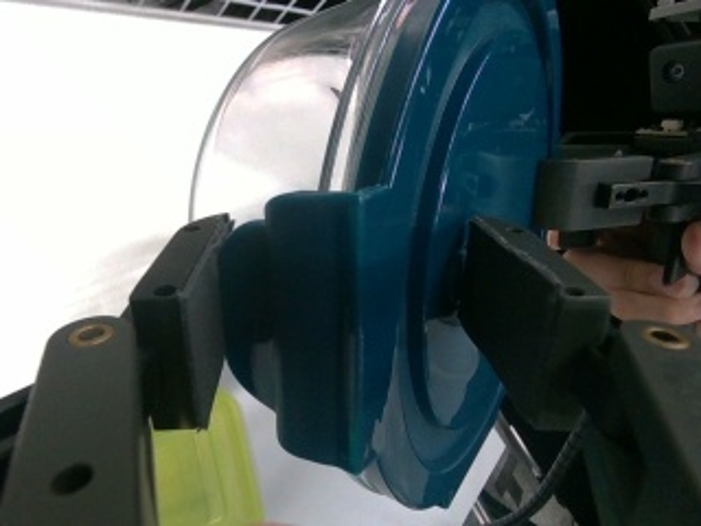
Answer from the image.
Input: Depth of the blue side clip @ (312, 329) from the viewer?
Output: 3.4 in.
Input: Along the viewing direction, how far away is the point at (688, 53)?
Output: 8.5 in.
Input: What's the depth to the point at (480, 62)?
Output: 4.3 in.
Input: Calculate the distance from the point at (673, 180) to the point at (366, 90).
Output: 5.4 in.
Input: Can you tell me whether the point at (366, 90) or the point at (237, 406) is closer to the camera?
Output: The point at (366, 90).
